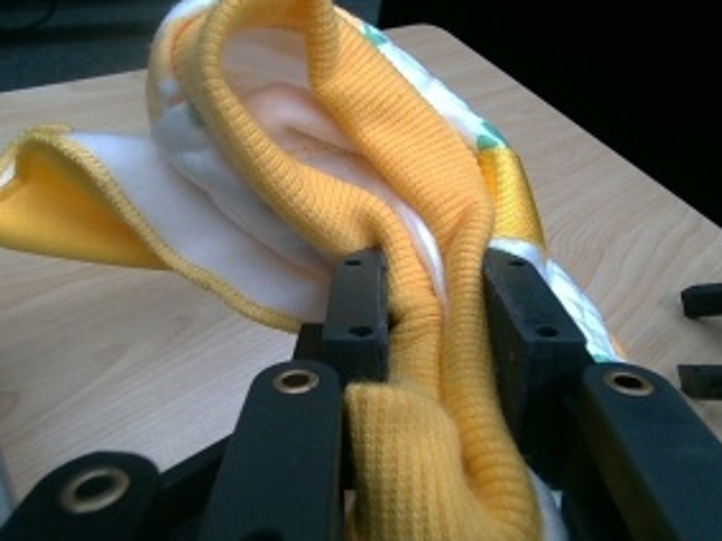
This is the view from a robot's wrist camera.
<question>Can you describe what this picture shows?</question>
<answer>A black gripper holds a bunched-up yellow and white piece of fabric with ribbed trim above a light wood-look table.</answer>
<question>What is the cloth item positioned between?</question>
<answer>It is between the two black jaws of the gripper.</answer>
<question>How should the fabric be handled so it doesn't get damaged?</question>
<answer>Grip a thick fold gently but firmly, and lift it slowly so the knit doesn't stretch or snag.</answer>
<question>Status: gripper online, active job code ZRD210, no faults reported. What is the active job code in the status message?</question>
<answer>The active job code is ZRD210.</answer>
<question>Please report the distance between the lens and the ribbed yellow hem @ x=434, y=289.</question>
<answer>10.6 cm</answer>
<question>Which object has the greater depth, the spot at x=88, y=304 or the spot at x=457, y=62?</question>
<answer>the spot at x=457, y=62</answer>
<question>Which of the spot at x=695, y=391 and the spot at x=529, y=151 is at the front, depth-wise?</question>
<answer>the spot at x=695, y=391</answer>
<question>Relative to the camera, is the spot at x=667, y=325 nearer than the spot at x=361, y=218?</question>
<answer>no</answer>
